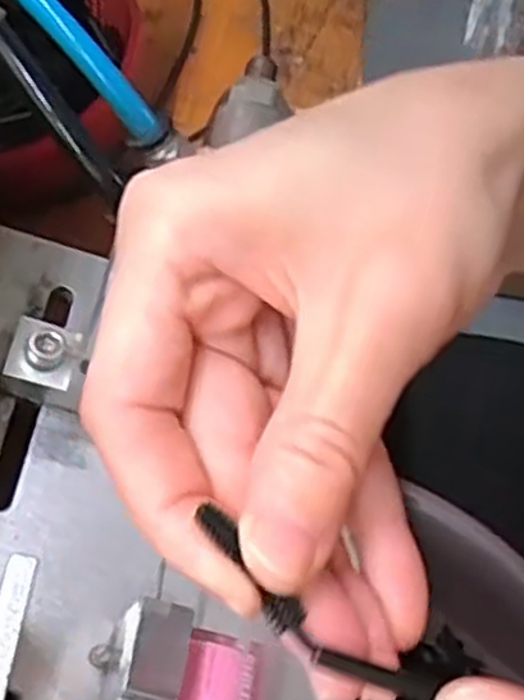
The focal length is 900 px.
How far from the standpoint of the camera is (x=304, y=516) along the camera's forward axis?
0.499ft

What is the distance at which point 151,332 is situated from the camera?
6.13 inches

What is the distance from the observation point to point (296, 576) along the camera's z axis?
14.9 cm

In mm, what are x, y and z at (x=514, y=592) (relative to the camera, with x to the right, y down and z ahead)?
(127, 123, 469)

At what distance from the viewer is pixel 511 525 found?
0.483 m

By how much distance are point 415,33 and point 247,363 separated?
1.499 m

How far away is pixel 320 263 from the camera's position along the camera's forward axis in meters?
0.160

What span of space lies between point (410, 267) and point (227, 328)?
3.6cm

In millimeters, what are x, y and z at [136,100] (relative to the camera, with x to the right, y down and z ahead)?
(-34, -67, 236)

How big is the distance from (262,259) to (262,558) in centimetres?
5.2

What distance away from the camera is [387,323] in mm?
153

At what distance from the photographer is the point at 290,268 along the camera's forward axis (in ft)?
0.534

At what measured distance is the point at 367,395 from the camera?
155 mm

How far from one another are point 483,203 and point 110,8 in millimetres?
259

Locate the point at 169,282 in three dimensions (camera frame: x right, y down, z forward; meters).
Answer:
(-0.016, -0.012, 0.157)

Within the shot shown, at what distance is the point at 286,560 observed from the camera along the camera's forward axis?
14.8cm

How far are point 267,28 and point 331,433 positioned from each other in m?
0.310
